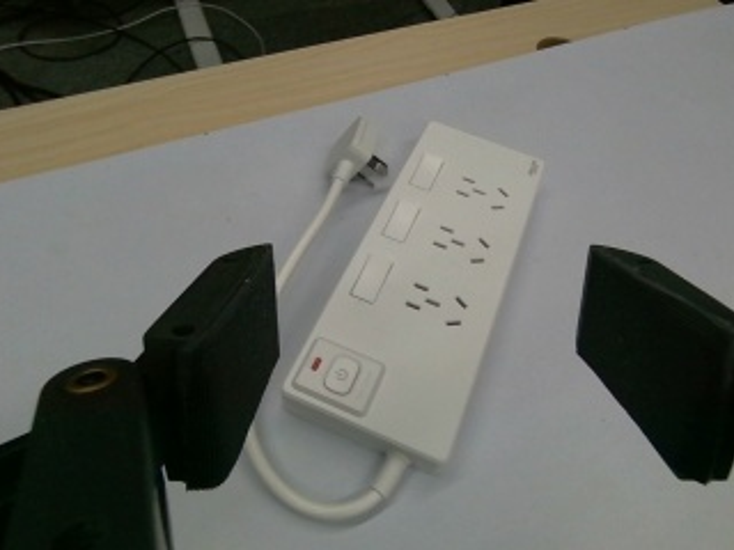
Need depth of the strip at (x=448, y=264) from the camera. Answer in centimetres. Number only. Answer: 28.2
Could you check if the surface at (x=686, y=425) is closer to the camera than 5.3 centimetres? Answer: No
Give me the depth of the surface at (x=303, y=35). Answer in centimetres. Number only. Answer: 155.2
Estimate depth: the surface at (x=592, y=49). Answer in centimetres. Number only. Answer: 45.0
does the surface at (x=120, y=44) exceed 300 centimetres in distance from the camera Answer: No
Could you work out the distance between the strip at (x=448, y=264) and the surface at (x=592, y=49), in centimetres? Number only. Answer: 31.1
